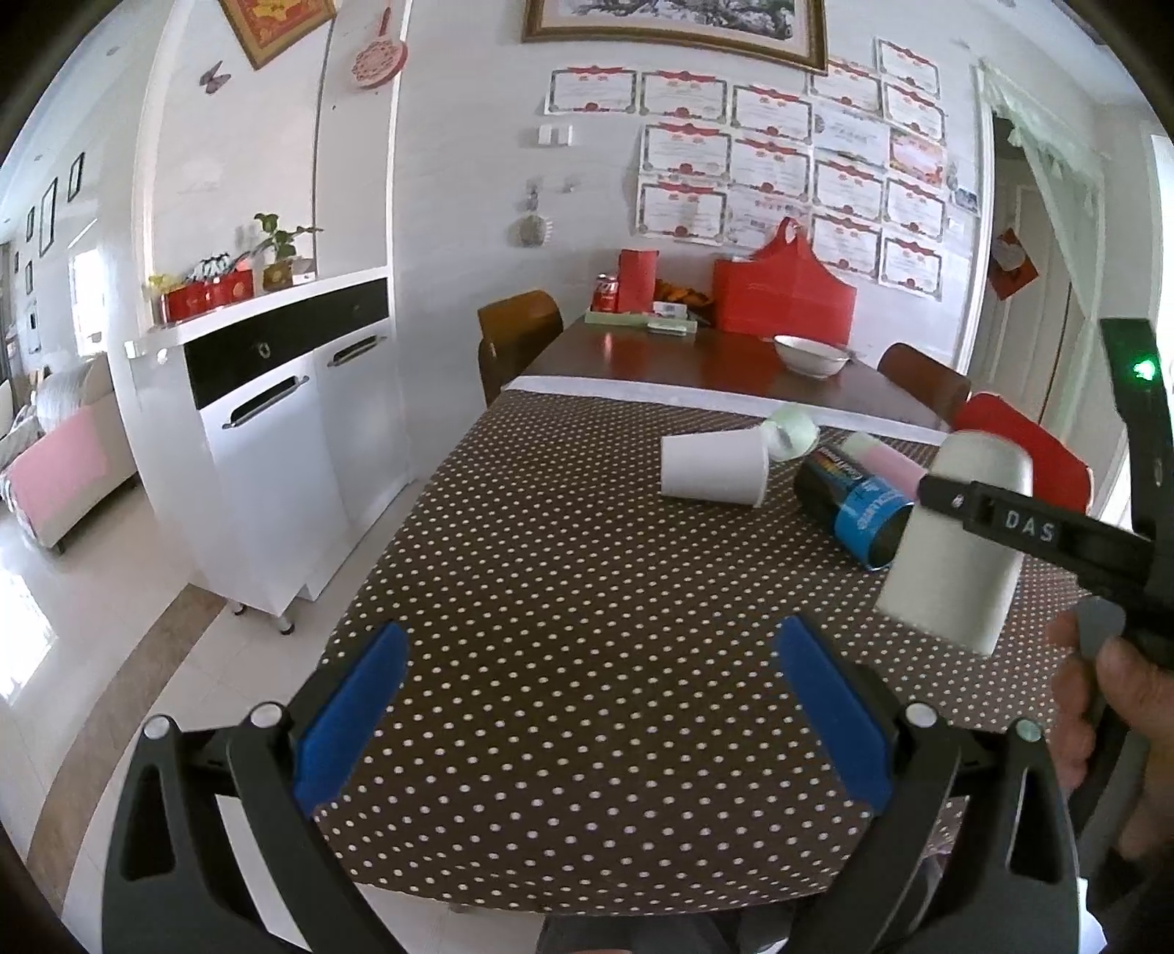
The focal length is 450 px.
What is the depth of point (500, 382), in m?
0.897
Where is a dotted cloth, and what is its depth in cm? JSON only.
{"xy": [596, 737], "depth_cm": 21.0}
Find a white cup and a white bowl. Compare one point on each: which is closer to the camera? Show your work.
White cup: at (723, 465), depth ≈ 36.9 cm
White bowl: at (813, 359), depth ≈ 81.8 cm
Comparison: 36.9 < 81.8
Answer: white cup
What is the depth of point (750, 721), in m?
0.215
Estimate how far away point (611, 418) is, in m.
0.560
